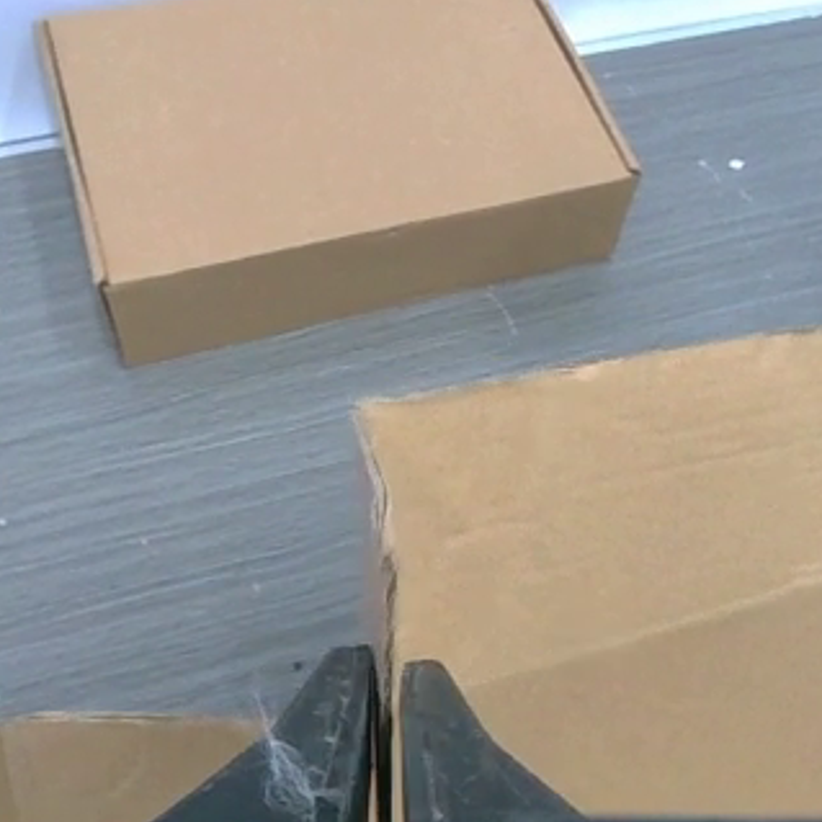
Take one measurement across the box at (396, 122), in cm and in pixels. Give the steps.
True size ≈ 26.0 cm
Edge pixels: (75, 195), (588, 79)
Size in pixels = √((588 − 75)² + (195 − 79)²) = 526 px
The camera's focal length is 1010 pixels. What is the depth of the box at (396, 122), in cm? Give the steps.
Depth = focal length × true size ÷ size in pixels = 1010 × 26.0 ÷ 526 = 49.9 cm
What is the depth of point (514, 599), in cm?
20.5
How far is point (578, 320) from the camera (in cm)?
51.7
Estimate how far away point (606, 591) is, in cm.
21.5
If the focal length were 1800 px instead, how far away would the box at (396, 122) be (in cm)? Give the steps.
Depth = focal length × true size ÷ size in pixels = 1800 × 26.0 ÷ 526 = 89.0 cm
